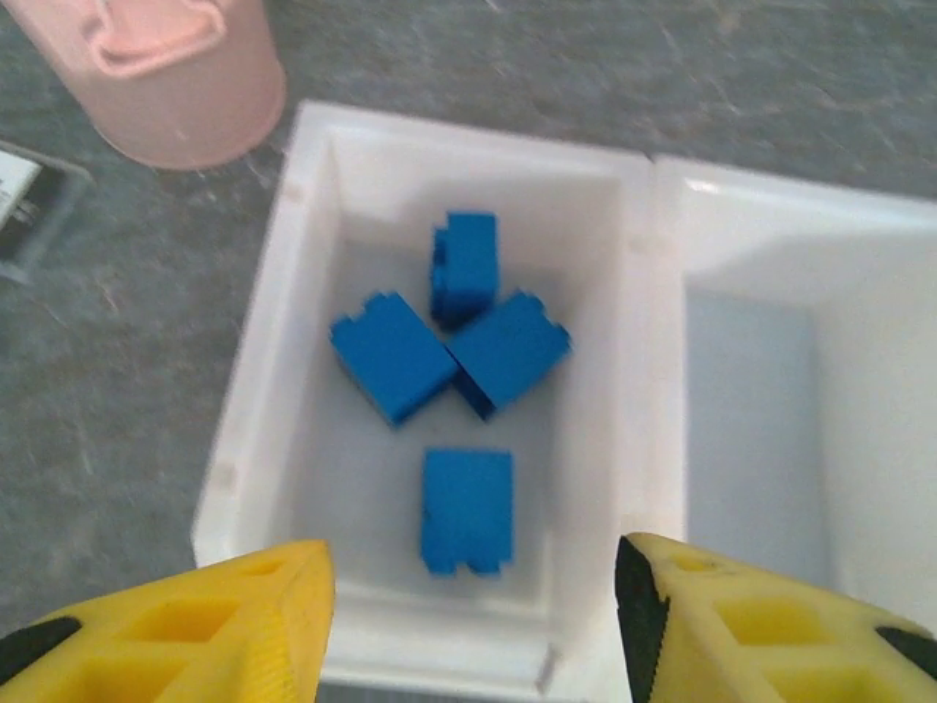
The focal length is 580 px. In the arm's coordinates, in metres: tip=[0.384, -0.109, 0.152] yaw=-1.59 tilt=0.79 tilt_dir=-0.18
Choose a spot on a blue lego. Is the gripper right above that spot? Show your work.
Blue lego: at (466, 482)
Spot straight below the gripper: (423, 556)
Gap right in the image ~ 0.015 m
Gap up in the image ~ 0.024 m
Image right, in the arm's axes = (cos(yaw), sin(yaw)) = (cos(-1.59), sin(-1.59)) = (-0.019, -1.000)
Image up, in the arm's axes = (-sin(yaw), cos(yaw)) = (1.000, -0.019)
Move = gap right * image right + gap up * image up = 0.015 * (-0.019, -1.000) + 0.024 * (1.000, -0.019) = (0.024, -0.015) m
Goal = tip + move = (0.384, -0.109) + (0.024, -0.015) = (0.408, -0.124) m
Distance to move = sqrt(0.024**2 + (-0.015)**2) = 0.028 m
Lined up (within 0.02 m)? 0.028 >= 0.02, so no
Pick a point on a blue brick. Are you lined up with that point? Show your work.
Blue brick: at (513, 344)
Spot straight below the gripper: (423, 556)
Gap right in the image ~ 0.033 m
Gap up in the image ~ 0.076 m
Image right, in the arm's axes = (cos(yaw), sin(yaw)) = (cos(-1.59), sin(-1.59)) = (-0.019, -1.000)
Image up, in the arm's axes = (-sin(yaw), cos(yaw)) = (1.000, -0.019)
Move = gap right * image right + gap up * image up = 0.033 * (-0.019, -1.000) + 0.076 * (1.000, -0.019) = (0.075, -0.034) m
Goal = tip + move = (0.384, -0.109) + (0.075, -0.034) = (0.459, -0.143) m
Distance to move = sqrt(0.075**2 + (-0.034)**2) = 0.082 m
Lined up (within 0.02 m)? 0.082 >= 0.02, so no
